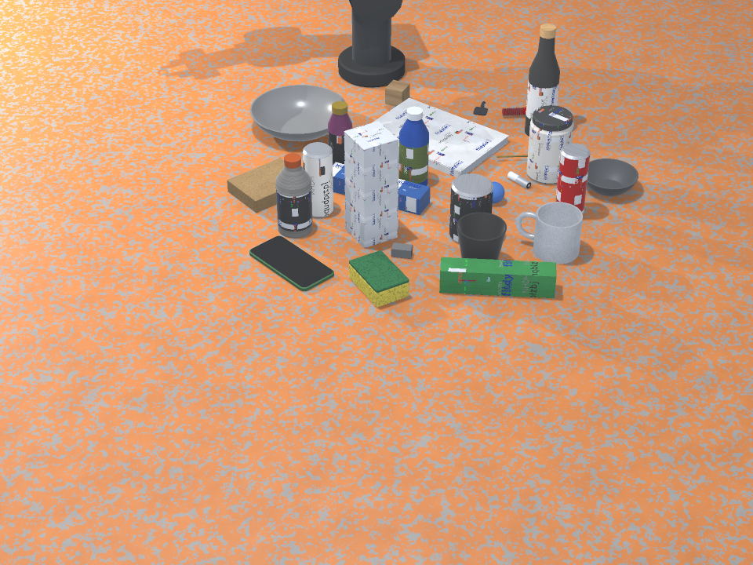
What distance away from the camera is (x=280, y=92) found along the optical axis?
2883mm

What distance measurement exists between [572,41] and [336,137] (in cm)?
73.9

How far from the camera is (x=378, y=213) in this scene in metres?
2.482

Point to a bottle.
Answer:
(414,148)

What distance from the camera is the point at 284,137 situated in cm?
275.4

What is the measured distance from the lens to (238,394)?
2201 mm

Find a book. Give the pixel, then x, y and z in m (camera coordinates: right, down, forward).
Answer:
[449, 137], at (0.143, -0.285, 2.783)

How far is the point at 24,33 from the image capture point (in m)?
3.169

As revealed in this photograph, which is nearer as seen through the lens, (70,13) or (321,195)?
(321,195)

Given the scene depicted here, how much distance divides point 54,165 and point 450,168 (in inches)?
30.10

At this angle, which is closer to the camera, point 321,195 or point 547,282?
point 547,282

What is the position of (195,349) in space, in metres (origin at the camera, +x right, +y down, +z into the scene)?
(-0.293, 0.109, 2.287)

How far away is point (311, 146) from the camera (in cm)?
253.2

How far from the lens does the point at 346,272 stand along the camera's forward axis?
2454mm

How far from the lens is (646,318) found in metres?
2.354

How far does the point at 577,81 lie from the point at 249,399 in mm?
1186

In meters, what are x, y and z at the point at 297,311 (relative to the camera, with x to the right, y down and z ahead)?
(-0.132, 0.048, 2.368)

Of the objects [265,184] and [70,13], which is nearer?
[265,184]

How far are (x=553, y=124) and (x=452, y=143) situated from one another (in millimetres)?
244
